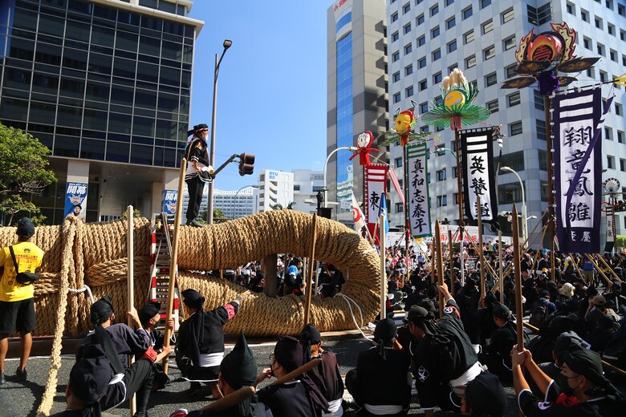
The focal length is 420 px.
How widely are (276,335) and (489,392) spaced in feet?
15.3

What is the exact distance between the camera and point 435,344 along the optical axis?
155 inches

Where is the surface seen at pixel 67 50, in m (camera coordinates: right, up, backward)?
(-18.88, 12.21, -32.22)

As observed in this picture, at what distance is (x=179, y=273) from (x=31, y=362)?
7.00 ft

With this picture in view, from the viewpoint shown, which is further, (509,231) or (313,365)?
(509,231)

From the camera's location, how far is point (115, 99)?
3316cm

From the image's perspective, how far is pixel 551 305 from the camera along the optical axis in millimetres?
7898

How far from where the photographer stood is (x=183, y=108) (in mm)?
35281

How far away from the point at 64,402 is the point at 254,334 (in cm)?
295

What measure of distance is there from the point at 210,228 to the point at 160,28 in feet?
113

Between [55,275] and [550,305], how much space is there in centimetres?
826

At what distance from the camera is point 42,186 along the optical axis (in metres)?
25.5

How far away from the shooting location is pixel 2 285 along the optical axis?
471cm

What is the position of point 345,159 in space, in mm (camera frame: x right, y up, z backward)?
(5375, 8029, -69188)

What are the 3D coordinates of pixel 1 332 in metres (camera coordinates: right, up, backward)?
(-3.44, -1.37, -4.61)

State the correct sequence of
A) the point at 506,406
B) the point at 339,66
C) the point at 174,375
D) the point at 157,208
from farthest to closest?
1. the point at 339,66
2. the point at 157,208
3. the point at 174,375
4. the point at 506,406

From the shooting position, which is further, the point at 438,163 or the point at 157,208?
the point at 438,163

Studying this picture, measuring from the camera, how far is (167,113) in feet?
114

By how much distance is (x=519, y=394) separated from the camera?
113 inches

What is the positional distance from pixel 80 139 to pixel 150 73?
7747mm

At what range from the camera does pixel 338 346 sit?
692 centimetres

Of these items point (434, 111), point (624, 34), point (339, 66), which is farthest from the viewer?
point (339, 66)

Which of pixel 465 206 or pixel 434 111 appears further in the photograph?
pixel 434 111
